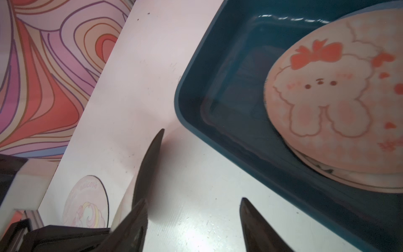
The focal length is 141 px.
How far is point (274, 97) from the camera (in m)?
0.193
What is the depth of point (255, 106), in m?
0.227
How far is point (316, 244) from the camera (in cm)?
16.7
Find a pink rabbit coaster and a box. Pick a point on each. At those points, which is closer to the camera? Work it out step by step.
Pink rabbit coaster: pixel (327, 104), depth: about 16.6 cm
Box: pixel (218, 98), depth: about 25.8 cm
Comparison: 16.6 < 25.8
Closer to the camera: pink rabbit coaster
